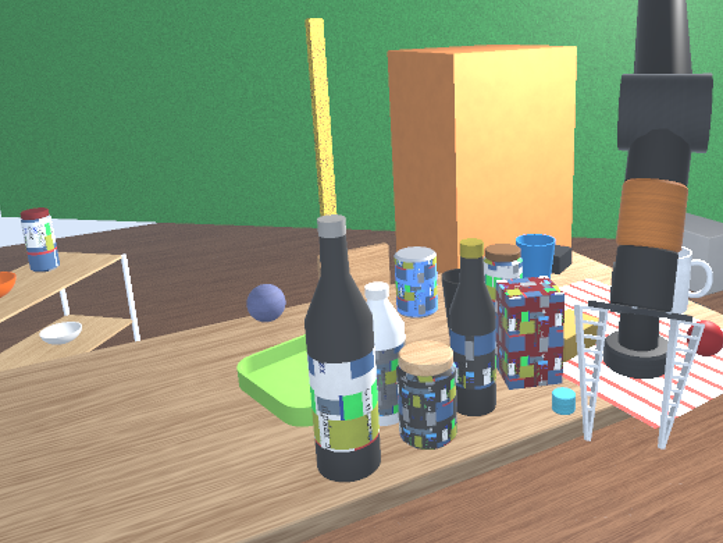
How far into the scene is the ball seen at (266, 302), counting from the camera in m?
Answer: 1.184 meters
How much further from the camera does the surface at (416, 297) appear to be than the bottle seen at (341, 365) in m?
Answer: 0.431 meters
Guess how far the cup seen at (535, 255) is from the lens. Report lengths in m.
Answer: 1.217 meters
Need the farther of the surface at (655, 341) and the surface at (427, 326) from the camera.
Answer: the surface at (427, 326)
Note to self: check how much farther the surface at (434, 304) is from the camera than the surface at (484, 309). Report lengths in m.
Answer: 0.345 meters
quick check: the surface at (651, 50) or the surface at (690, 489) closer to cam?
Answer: the surface at (651, 50)
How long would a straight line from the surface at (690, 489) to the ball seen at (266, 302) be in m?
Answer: 1.580 meters
